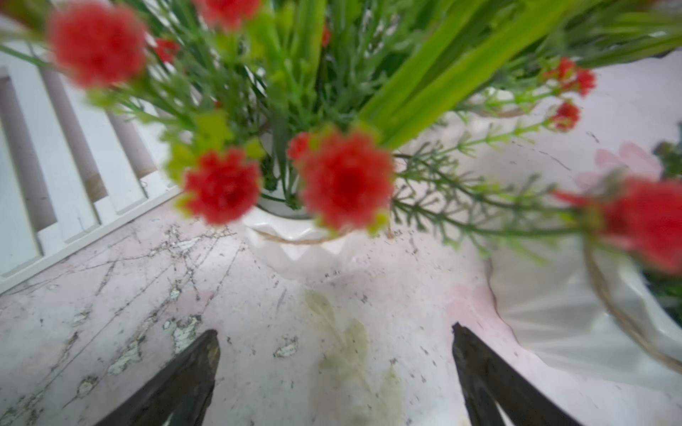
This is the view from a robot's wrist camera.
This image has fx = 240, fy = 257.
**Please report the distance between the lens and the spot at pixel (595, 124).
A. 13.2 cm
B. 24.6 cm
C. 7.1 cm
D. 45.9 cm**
B

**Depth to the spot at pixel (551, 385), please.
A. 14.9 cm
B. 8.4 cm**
A

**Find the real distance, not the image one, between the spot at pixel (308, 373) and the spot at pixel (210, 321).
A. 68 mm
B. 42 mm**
A

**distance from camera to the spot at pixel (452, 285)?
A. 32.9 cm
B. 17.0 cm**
B

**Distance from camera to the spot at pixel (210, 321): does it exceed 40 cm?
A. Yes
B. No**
B

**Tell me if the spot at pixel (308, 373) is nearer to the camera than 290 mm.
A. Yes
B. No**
A

